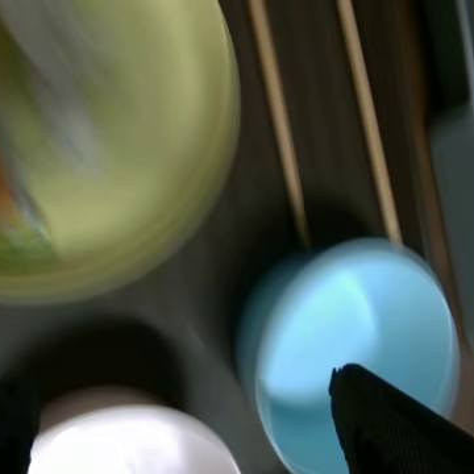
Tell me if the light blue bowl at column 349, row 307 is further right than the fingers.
yes

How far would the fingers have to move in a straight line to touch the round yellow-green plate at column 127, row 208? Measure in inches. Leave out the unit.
5.0

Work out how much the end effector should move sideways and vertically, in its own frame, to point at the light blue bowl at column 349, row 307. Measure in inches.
right: 3.9, then down: 2.9

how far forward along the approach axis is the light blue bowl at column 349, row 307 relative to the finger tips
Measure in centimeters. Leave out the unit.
13.5

